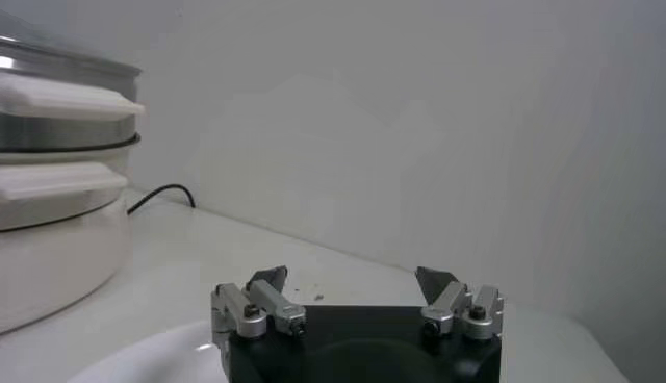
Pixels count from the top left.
Guess how far point (94, 186) is from the lens. [centimeters] A rough figure will do. 26 cm
Guess how far point (76, 188) is from the lens. [centimeters] A rough figure will do. 25 cm
Guess how far point (321, 151) is from the lens. [centimeters] A rough figure will do. 54 cm
